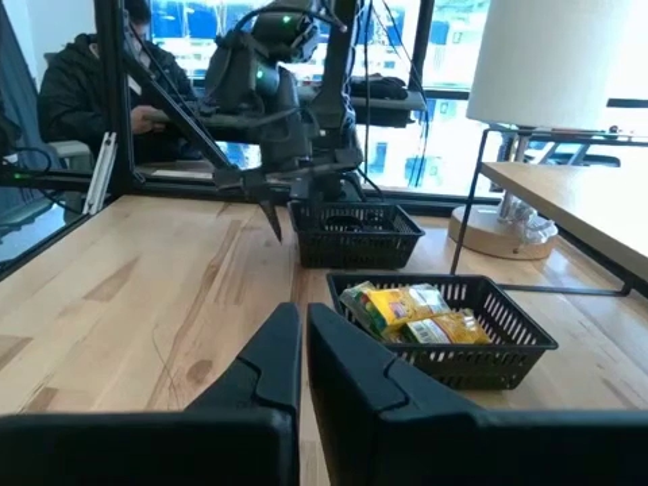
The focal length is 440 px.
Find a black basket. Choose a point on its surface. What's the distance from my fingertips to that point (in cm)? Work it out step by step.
Where the fingertips would meet: pixel (310, 317), depth: about 10.9 cm
Black basket: pixel (357, 235), depth: about 50.8 cm
Ahead = object depth - fingertip depth = 50.8 - 10.9 = 39.9 cm
Right of the fingertips: about 9.2 cm
Down from the fingertips: about -2.6 cm
Distance = sqrt(ahead^2 + right^2 + down^2) = sqrt(39.9^2 + 9.2^2 + (-2.6)^2) = 41.0 cm
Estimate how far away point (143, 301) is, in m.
0.447
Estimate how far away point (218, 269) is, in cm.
52.1
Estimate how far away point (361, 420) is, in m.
0.065
